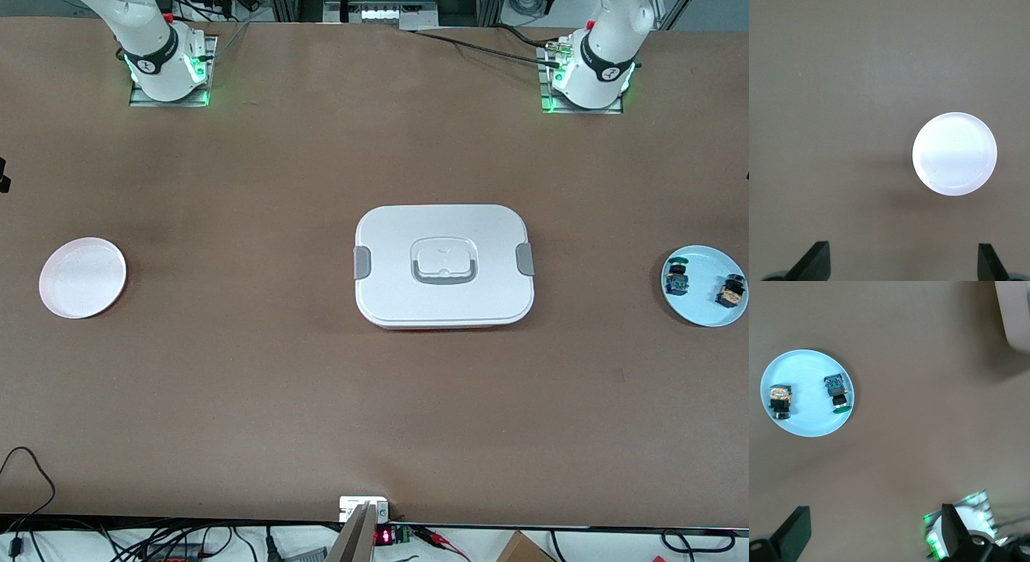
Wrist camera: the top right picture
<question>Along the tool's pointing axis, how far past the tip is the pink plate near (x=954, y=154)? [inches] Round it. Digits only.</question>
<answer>16</answer>
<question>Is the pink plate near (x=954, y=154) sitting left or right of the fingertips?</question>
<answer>right</answer>
